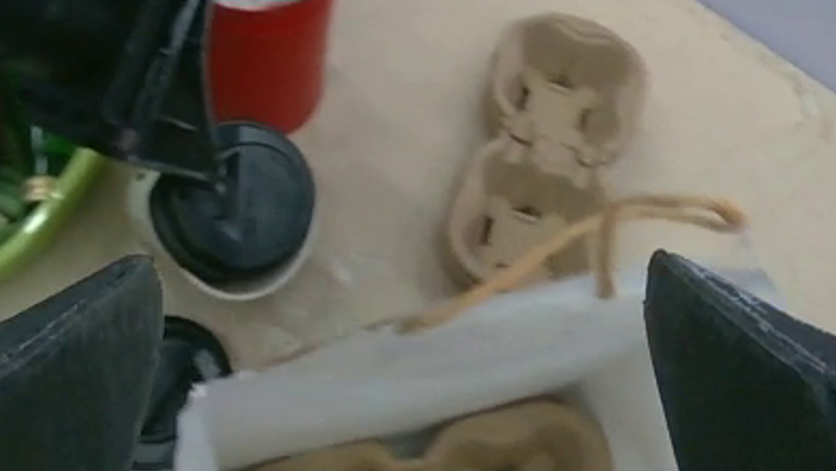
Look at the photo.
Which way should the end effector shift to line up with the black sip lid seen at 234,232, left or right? left
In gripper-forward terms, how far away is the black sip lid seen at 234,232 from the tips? 17.4 centimeters
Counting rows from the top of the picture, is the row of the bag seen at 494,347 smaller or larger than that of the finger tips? larger
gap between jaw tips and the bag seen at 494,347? 20.0 centimeters
